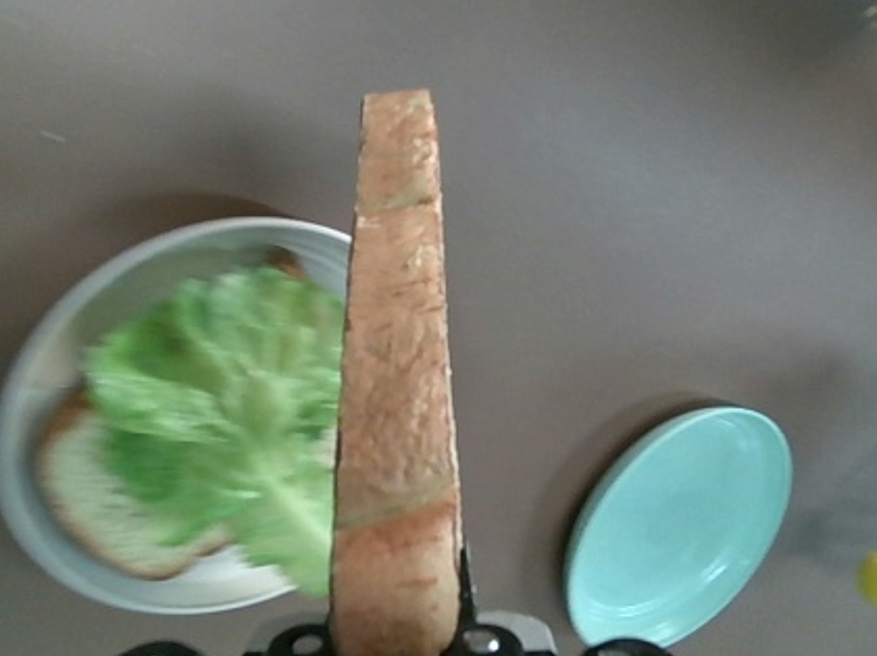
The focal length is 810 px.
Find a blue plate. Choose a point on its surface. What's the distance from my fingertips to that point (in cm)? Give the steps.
Where the fingertips would meet: pixel (410, 580), depth ≈ 16.4 cm
Blue plate: pixel (678, 525), depth ≈ 58.8 cm
Forward = object depth - fingertip depth = 58.8 - 16.4 = 42.4 cm
Right of the fingertips ≈ 16.9 cm
Down from the fingertips ≈ 12.1 cm
Distance = √(forward² + right² + down²) = √(42.4² + 16.9² + 12.1²) = 47.2 cm
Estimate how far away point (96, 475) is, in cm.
33.5
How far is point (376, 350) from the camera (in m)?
0.134
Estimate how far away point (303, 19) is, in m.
0.342
